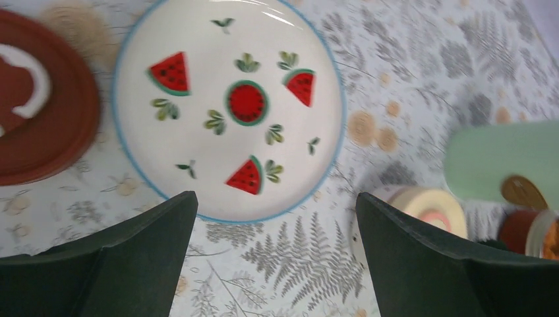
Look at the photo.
**how much behind the point at (x=354, y=131) is the point at (x=441, y=40)
(1) 0.12 m
(2) 0.26 m
(3) 0.06 m**
3

**how much behind the point at (x=20, y=98) is the point at (x=386, y=92)
(1) 0.08 m
(2) 0.16 m**
2

**how much behind the point at (x=424, y=294) is the point at (x=320, y=187)
(1) 0.36 m
(2) 0.22 m**
2

